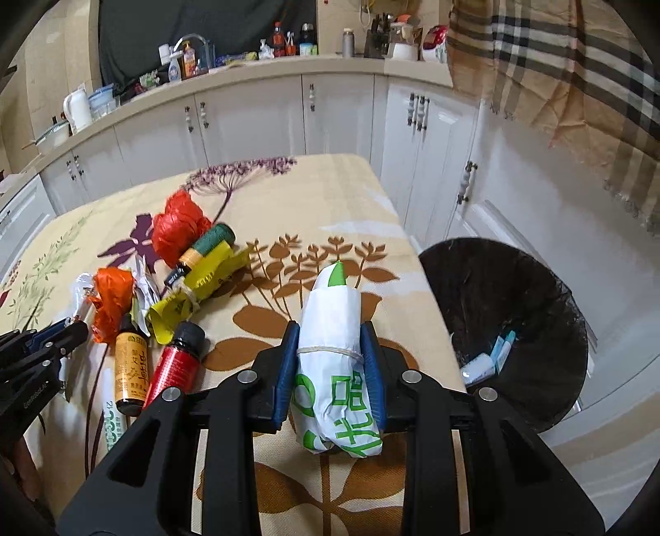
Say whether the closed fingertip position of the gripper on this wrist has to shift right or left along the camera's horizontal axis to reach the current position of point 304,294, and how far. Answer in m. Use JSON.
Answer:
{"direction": "left", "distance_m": 0.020}

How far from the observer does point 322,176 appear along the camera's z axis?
300 millimetres

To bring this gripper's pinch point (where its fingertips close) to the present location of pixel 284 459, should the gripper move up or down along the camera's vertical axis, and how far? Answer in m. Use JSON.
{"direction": "down", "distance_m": 0.061}

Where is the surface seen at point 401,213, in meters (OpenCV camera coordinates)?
(0.298, -0.219, 1.031)

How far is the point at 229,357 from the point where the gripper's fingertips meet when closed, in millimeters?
67

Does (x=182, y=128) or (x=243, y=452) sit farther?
(x=182, y=128)

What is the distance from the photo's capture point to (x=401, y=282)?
0.179 meters

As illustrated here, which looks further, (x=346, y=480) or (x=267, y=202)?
(x=267, y=202)

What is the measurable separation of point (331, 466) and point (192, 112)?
117.0 centimetres

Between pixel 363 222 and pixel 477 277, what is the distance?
23.1cm

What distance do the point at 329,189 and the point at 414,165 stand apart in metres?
0.682

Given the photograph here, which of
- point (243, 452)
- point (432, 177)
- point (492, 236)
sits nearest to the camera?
point (243, 452)

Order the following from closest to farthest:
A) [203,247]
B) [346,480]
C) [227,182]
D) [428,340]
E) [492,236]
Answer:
[346,480], [428,340], [203,247], [227,182], [492,236]

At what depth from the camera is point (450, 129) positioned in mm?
568

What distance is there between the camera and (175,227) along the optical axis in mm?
174

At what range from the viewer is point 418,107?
655 mm

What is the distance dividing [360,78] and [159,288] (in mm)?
1058

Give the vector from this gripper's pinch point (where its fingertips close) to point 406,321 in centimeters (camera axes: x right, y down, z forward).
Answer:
(4.7, -0.1, 2.7)

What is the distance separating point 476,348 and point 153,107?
4.323 ft

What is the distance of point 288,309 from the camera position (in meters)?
0.166

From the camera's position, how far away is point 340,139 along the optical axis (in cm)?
103.0

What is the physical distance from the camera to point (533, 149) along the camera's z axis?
323mm

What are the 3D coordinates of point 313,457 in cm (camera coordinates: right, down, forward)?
(-0.9, 9.6, 10.1)

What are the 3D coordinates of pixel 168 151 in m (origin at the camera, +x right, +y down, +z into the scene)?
(-0.730, -0.510, 0.885)

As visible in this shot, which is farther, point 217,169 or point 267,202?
point 217,169

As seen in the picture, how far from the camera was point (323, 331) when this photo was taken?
103 mm

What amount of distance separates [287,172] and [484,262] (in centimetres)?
31.0
